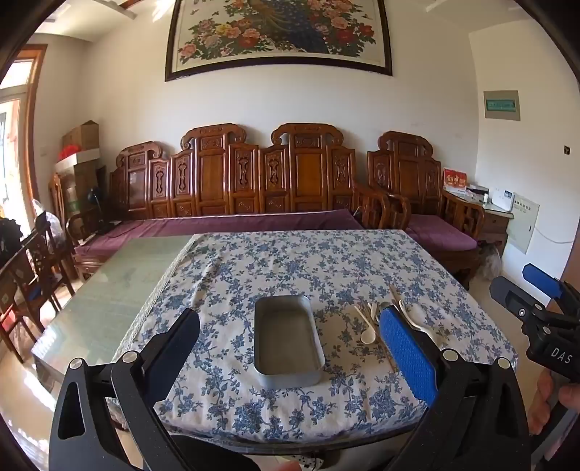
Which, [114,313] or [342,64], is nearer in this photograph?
[114,313]

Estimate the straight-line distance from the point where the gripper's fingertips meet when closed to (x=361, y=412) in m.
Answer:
0.315

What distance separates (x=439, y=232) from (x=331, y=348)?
3.929 feet

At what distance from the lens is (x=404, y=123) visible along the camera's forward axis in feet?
4.698

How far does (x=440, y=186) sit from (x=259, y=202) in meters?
1.522

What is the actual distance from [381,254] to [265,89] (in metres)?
1.420

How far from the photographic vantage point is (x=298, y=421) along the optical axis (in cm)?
28.1

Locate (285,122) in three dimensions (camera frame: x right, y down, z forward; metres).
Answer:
(-0.032, -0.912, 1.462)

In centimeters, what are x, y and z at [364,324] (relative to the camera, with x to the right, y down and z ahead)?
(17.7, 18.4, 48.4)

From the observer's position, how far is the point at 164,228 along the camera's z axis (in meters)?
1.362

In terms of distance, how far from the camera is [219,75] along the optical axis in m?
1.271

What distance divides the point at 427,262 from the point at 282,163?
3.878 ft

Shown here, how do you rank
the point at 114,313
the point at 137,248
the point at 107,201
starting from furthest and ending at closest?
the point at 107,201, the point at 137,248, the point at 114,313

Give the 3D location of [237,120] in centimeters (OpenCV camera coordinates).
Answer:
(-38.6, -94.4, 144.1)

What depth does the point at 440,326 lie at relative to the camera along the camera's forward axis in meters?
0.443

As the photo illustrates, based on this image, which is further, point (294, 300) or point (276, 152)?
point (276, 152)

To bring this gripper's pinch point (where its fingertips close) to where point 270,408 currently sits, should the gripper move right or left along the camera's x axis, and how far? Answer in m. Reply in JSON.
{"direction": "left", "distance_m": 0.032}

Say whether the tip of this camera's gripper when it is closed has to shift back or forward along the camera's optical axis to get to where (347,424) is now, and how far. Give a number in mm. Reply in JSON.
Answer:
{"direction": "forward", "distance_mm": 139}

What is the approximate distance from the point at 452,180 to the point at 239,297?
6.465 ft

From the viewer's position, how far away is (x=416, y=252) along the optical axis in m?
0.800

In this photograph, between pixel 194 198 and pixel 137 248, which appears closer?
pixel 137 248

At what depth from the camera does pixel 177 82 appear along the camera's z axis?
125.4 cm

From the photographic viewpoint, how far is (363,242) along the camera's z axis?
880 mm

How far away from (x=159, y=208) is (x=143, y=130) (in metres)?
0.723

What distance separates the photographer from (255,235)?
941 millimetres

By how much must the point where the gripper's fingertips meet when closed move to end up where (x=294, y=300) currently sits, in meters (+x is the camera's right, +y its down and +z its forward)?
(0.012, 0.091, 0.380)

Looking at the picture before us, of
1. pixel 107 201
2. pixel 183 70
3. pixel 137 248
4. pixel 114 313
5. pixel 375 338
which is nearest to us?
pixel 375 338
